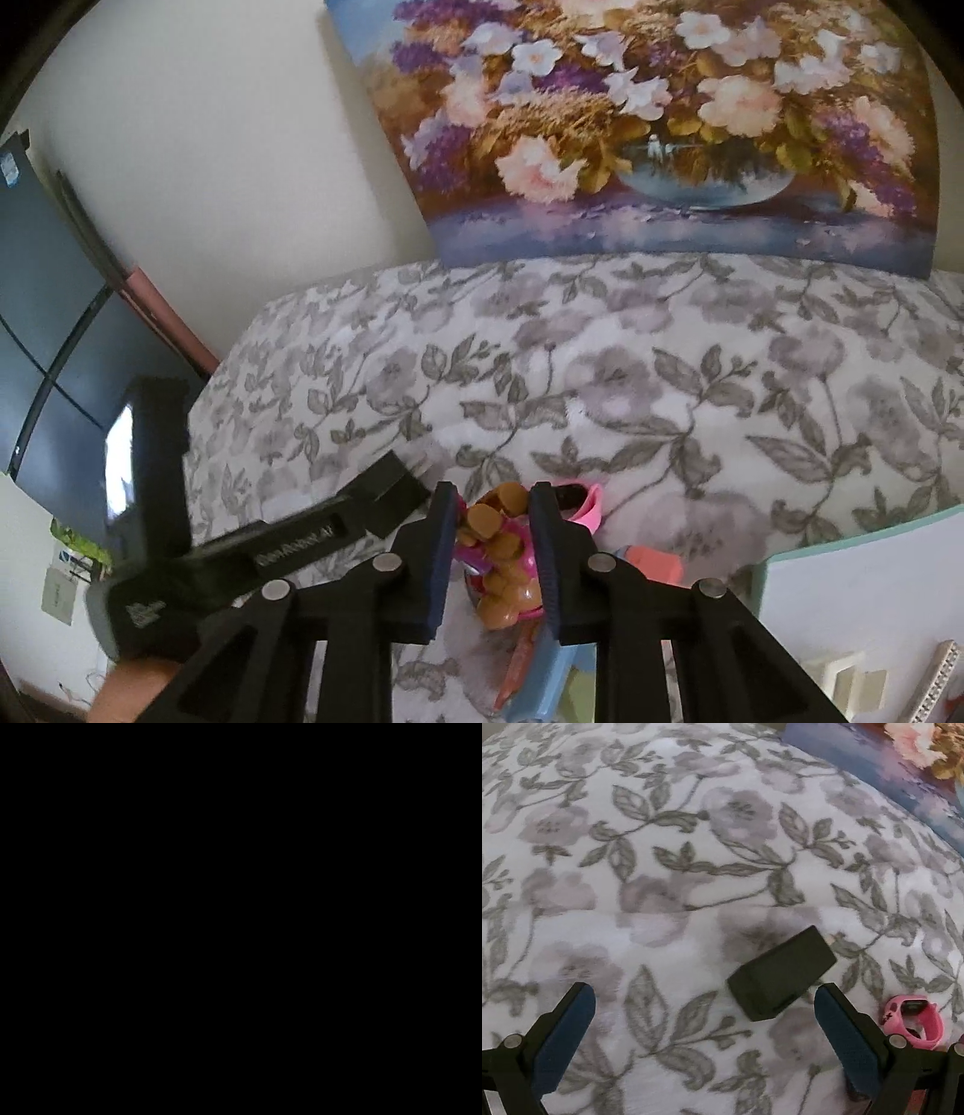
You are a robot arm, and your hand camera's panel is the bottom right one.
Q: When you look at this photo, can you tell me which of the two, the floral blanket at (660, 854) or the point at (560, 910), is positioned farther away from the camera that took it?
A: floral blanket at (660, 854)
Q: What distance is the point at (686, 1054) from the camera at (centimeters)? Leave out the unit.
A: 13.9
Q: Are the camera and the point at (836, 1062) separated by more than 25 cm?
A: Nope.
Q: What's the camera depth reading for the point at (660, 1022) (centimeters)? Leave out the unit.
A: 14.5
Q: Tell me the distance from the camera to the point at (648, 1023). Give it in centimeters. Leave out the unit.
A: 14.3
